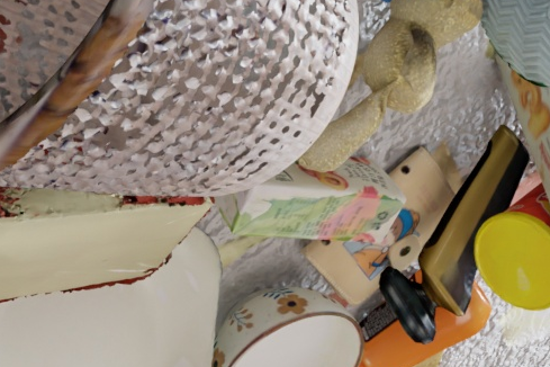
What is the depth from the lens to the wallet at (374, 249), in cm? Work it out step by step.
Opposite edges: (328, 283), (457, 168)
Physical span parallel to the image plane ≈ 12.8 cm
Span in pixels = √((457 - 328)² + (283 - 168)²) = 173 px
Focal length ≈ 1030 px
Distance from the camera = focal length · physical span / span in pixels = 1030 · 12.8 / 173 = 76.2 cm
